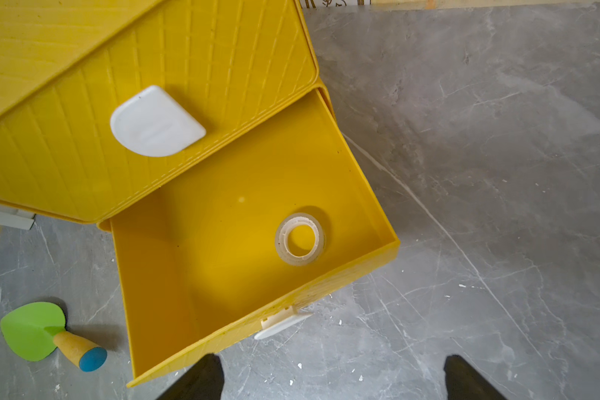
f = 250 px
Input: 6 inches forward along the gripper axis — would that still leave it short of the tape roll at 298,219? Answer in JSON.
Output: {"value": false}
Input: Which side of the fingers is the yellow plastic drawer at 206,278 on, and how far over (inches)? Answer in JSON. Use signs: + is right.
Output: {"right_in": -4.3}
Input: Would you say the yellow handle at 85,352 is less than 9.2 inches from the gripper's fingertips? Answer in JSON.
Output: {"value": false}
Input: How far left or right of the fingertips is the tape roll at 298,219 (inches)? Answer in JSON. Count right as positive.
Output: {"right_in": -1.0}
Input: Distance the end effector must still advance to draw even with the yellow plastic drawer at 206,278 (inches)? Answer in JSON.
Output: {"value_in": 4.6}
